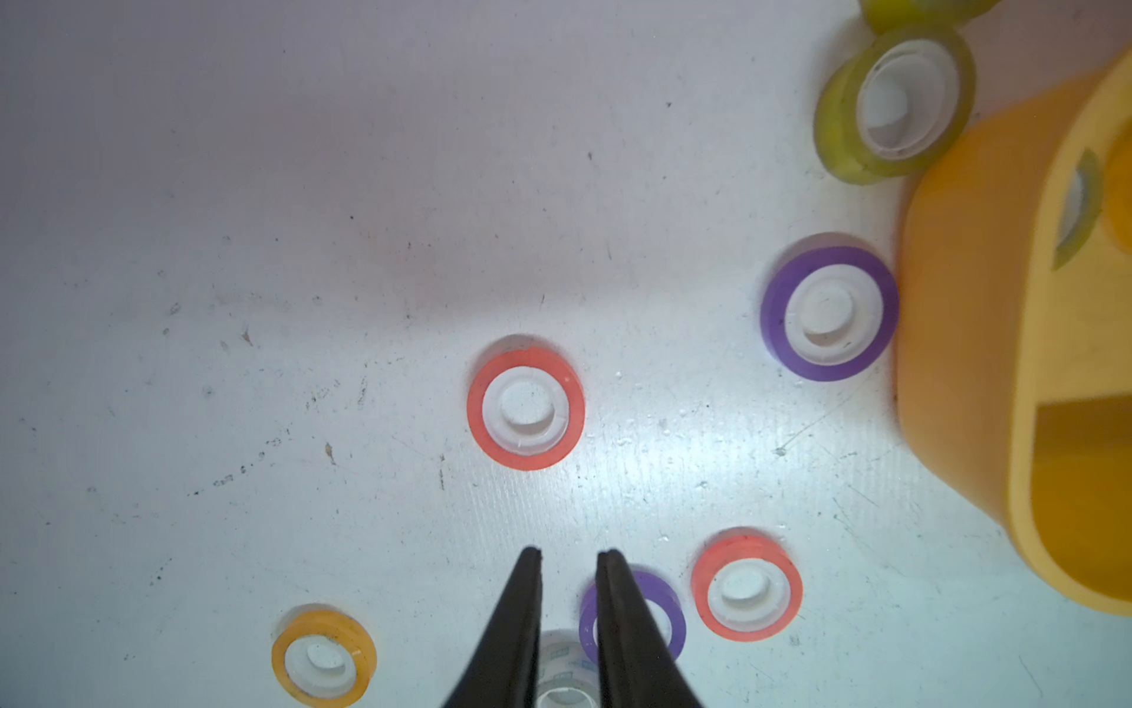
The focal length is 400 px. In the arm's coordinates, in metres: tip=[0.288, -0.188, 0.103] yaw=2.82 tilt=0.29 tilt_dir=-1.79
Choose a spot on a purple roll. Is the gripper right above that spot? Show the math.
Purple roll: at (843, 352)
Going straight down, the gripper lands at: (571, 431)
Offset right in the picture ≈ 0.117 m
Offset up in the picture ≈ 0.035 m
Picture right, in the arm's axes = (cos(yaw), sin(yaw)) = (cos(2.82), sin(2.82)) = (-0.949, 0.316)
Picture up, in the arm's axes = (-sin(yaw), cos(yaw)) = (-0.316, -0.949)
Move = offset right · picture right + offset up · picture up = 0.117 · (-0.949, 0.316) + 0.035 · (-0.316, -0.949) = (-0.122, 0.004) m
Goal = tip + move = (0.288, -0.188) + (-0.122, 0.004) = (0.166, -0.184) m
Length of the move = √((-0.122)² + 0.004²) = 0.122 m
Lined up (within 0.02 m)? 0.122 ≥ 0.02, so no
